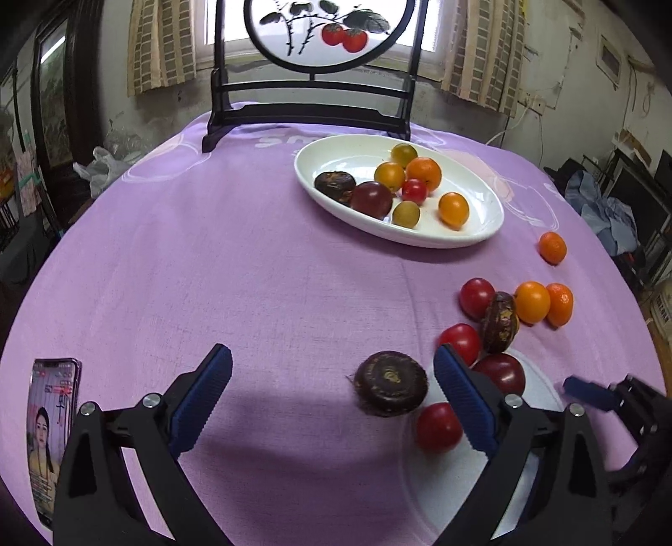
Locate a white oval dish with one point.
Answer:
(484,226)

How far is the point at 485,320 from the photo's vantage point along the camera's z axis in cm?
15.1

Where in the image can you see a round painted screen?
(323,34)

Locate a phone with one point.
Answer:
(49, 436)

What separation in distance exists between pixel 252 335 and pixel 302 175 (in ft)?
0.543

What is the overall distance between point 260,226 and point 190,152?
26.6cm

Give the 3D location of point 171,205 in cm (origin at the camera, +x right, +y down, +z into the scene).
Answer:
(-18.2, -8.1, 24.5)

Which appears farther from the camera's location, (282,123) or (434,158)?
(282,123)

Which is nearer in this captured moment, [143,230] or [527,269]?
[143,230]

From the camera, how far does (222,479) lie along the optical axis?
9.9cm

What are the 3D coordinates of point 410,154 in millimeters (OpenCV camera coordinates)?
(111, -173, 325)

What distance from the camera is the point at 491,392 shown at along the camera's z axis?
0.236 ft

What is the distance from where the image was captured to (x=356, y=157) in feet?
1.127

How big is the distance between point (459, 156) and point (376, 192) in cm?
31.5

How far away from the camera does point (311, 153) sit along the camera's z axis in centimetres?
30.1

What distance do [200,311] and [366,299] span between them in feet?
0.401

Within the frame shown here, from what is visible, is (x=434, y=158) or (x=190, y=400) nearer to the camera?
(x=190, y=400)

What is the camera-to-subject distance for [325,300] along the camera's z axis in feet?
0.612

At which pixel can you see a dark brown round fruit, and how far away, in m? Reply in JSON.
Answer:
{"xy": [390, 383], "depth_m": 0.129}

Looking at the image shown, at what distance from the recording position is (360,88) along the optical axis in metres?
0.355

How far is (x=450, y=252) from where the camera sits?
23.7 cm
